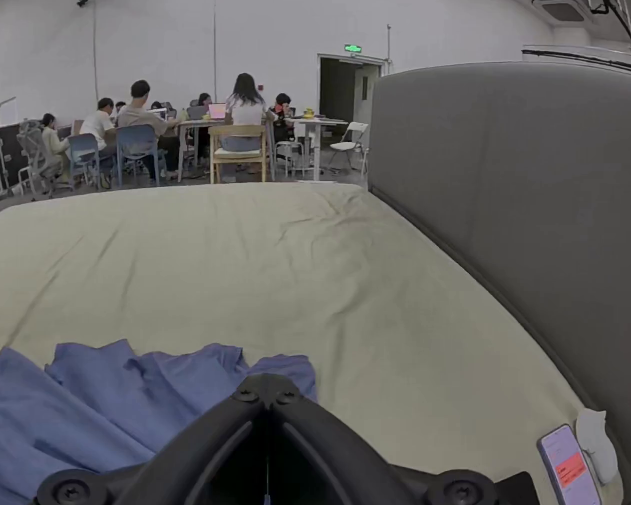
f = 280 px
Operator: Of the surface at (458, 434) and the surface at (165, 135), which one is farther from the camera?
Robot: The surface at (165, 135).
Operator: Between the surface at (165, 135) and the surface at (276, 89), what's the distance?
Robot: Approx. 10.4 ft.
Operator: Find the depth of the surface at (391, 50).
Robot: Approx. 17.3 ft.
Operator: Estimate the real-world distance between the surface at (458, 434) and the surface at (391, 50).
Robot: Approx. 23.2 ft.
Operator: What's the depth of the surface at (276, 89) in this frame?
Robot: Approx. 17.0 ft.
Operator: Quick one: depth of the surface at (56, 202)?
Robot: Approx. 3.3 ft.
